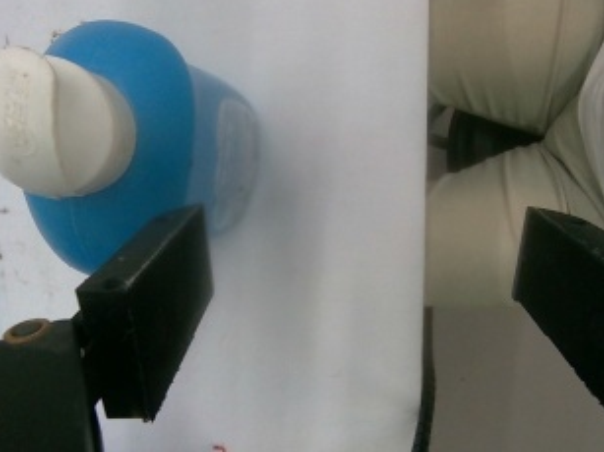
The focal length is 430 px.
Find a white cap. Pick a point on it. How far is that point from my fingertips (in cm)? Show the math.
Where the fingertips would meet: at (357, 244), depth: about 11.4 cm
White cap: at (58, 124), depth: about 9.4 cm
Ahead = object depth - fingertip depth = 9.4 - 11.4 = -2.0 cm
Right of the fingertips: about -6.8 cm
Down from the fingertips: about -2.8 cm
Total distance = sqrt(ahead^2 + right^2 + down^2) = sqrt((-2.0)^2 + (-6.8)^2 + (-2.8)^2) = 7.6 cm
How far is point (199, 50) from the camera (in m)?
0.279
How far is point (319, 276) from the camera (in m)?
0.296
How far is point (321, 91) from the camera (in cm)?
28.2
